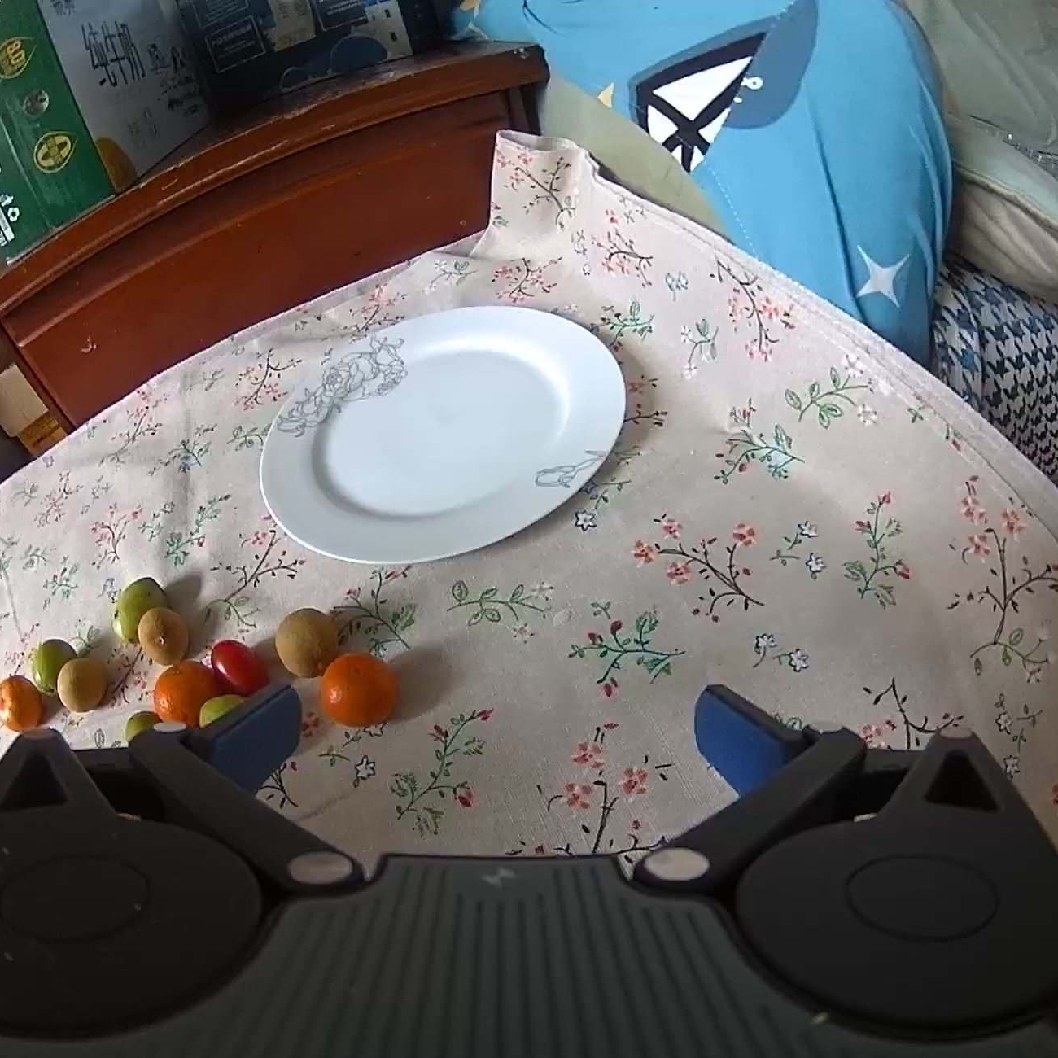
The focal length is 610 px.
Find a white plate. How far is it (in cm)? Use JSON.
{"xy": [443, 434], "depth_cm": 32.9}
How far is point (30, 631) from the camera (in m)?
0.32
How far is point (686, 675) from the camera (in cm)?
22.2
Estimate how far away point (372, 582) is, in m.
0.27
